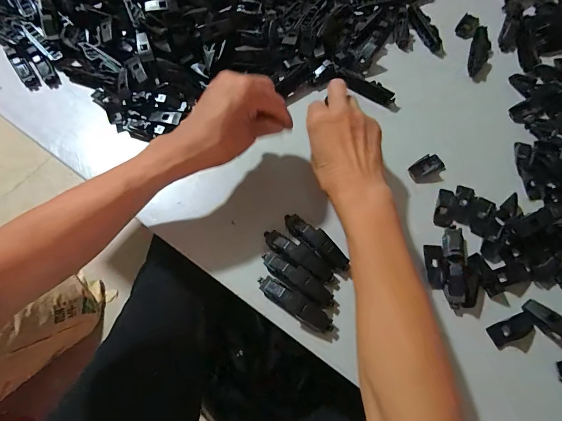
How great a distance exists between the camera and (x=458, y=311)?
0.333 m

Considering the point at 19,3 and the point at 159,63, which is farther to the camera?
the point at 19,3

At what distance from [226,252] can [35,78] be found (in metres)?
0.338

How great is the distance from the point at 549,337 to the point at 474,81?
1.005ft

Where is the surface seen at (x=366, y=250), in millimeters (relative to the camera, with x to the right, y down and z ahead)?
(70, 33, 285)

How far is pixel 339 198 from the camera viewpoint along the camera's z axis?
0.309m

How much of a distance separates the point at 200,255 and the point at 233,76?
0.211 m

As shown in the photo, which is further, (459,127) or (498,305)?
(459,127)

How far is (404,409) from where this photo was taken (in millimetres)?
230

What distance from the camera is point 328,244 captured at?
34.2cm

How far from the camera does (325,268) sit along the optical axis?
1.111 ft

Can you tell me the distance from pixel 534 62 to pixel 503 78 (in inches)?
1.99

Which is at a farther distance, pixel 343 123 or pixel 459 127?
pixel 459 127

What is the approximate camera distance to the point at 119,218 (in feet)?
1.052

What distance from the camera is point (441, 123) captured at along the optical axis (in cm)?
42.1

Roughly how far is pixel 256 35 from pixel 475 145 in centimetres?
29.6

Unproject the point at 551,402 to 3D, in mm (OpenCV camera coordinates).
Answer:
(234, 166, 300)

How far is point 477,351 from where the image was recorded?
32.0 centimetres

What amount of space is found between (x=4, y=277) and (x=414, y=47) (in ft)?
1.707

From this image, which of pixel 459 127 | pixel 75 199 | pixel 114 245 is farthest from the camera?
pixel 114 245

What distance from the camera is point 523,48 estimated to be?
456 mm

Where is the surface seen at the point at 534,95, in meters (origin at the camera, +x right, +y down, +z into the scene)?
(0.308, -0.141, 0.423)

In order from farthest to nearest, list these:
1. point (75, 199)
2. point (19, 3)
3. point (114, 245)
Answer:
1. point (114, 245)
2. point (19, 3)
3. point (75, 199)
